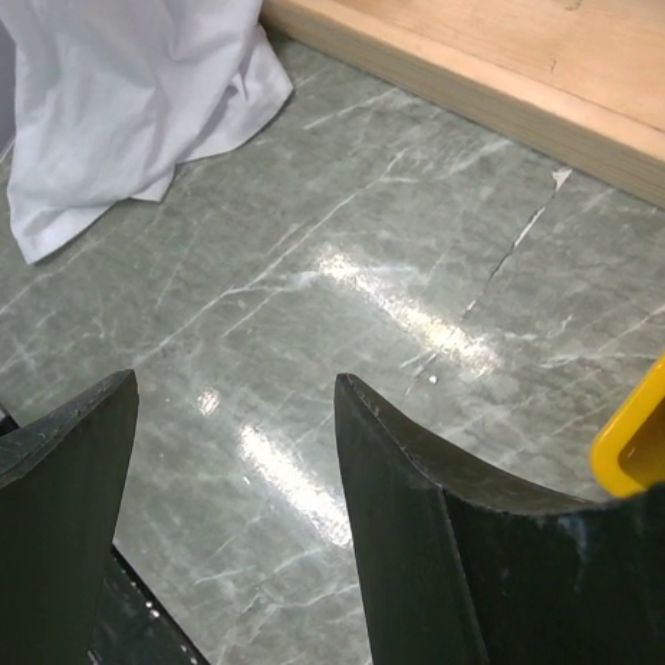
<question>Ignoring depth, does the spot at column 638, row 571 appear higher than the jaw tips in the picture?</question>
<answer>no</answer>
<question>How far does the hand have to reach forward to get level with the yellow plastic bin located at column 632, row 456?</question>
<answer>0.054m</answer>
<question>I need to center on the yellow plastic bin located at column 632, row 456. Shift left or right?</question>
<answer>right</answer>
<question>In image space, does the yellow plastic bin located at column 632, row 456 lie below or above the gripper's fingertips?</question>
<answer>below</answer>
